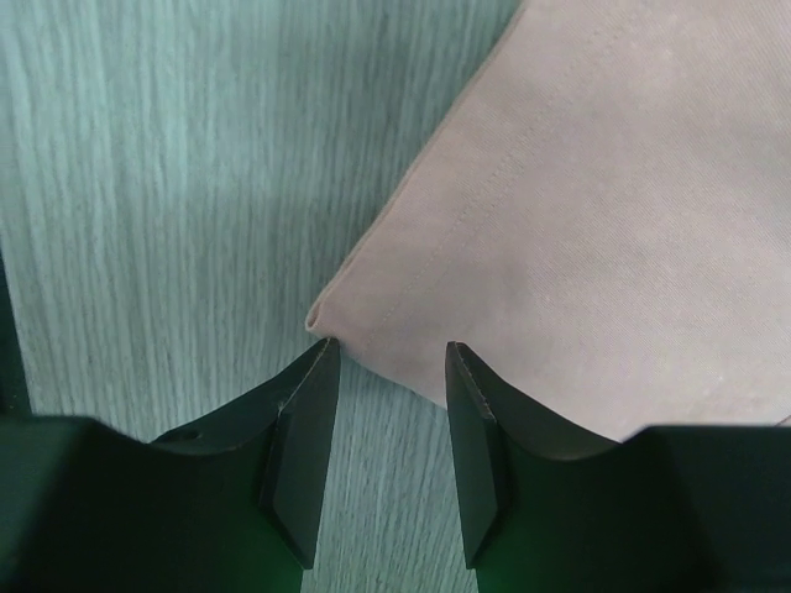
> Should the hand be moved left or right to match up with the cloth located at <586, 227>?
Right.
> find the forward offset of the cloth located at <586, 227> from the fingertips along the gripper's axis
Approx. 1.3in.
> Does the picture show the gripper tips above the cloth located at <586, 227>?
No.
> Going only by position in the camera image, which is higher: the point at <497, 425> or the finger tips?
The finger tips.
